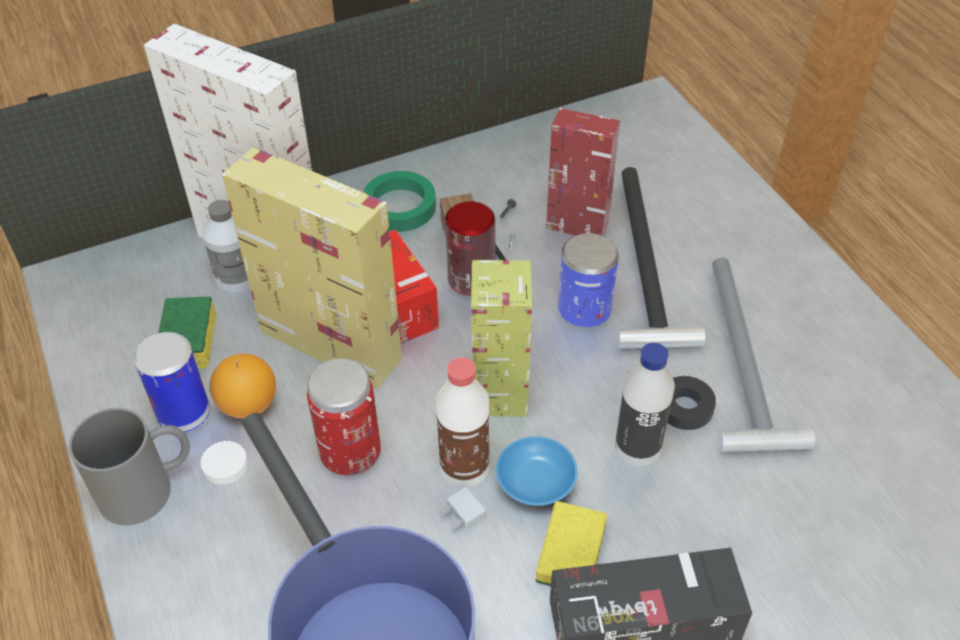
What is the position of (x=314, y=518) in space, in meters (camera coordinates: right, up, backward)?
(-0.170, -0.204, -1.092)

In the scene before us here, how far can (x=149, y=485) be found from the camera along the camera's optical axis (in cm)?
119.8

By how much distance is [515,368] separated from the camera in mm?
1251

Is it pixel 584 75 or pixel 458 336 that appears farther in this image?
pixel 584 75

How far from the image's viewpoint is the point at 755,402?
4.278 ft

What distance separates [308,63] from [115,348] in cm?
49.9

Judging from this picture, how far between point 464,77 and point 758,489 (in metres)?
0.82

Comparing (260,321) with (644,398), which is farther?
(260,321)

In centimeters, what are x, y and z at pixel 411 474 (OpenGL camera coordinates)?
(-8.2, -18.4, -126.8)

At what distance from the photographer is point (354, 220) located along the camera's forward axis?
1.16m

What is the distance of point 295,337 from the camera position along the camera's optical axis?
137.7cm

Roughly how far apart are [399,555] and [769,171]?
218.5cm

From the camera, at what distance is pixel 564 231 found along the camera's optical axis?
1537mm

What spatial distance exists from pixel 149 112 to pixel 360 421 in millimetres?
609

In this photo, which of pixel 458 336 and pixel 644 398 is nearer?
pixel 644 398

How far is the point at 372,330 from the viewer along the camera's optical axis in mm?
1274

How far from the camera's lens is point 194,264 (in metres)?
1.50

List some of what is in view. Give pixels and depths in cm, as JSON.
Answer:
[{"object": "bottle", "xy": [645, 407], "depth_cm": 118.7}]
